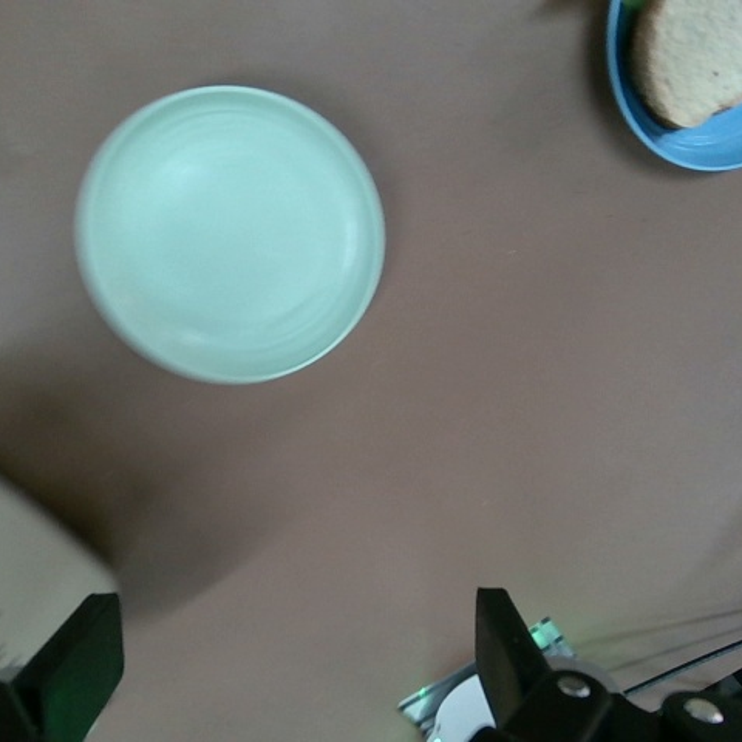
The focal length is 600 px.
Prompt: Hey, is the bread within 8.7 inches of your fingertips right now? Return a boolean.
Response: False

